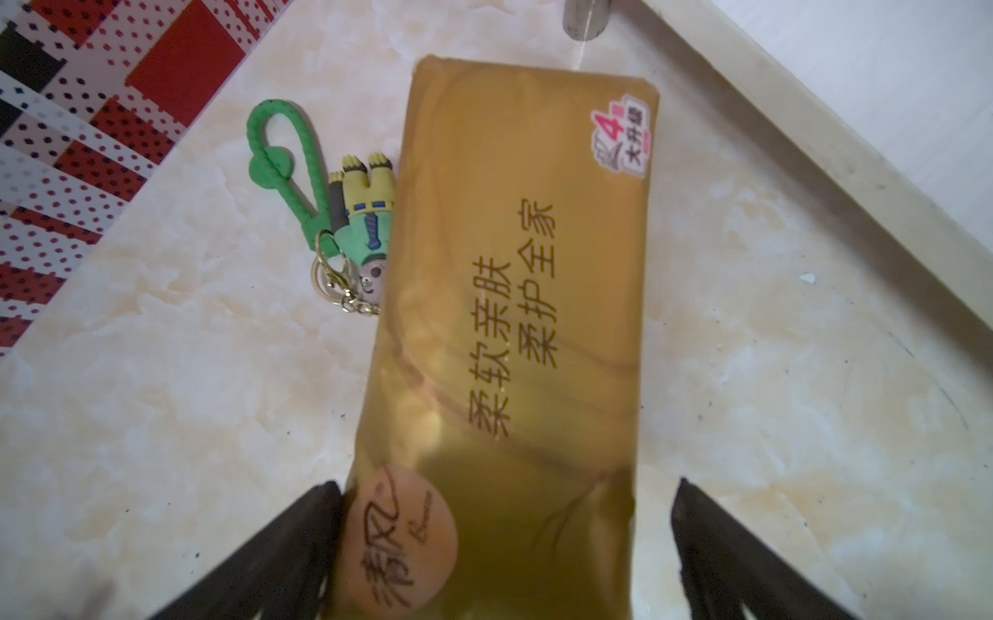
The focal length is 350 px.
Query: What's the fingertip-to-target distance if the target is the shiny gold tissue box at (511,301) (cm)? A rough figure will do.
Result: 5cm
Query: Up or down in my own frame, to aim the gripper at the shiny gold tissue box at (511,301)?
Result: up
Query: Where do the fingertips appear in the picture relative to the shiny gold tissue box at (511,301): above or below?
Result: below
